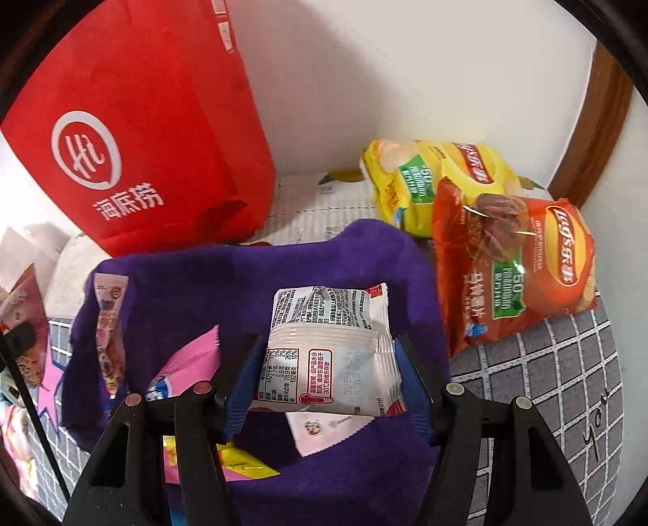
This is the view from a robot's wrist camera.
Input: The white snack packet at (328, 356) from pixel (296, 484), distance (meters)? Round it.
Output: 0.11
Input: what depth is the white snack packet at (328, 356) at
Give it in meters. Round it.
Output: 0.10
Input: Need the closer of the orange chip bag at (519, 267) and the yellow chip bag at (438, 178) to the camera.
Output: orange chip bag
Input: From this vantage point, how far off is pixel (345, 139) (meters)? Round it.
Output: 0.26
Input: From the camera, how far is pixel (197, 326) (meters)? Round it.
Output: 0.19
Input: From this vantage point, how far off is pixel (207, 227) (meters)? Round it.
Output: 0.20
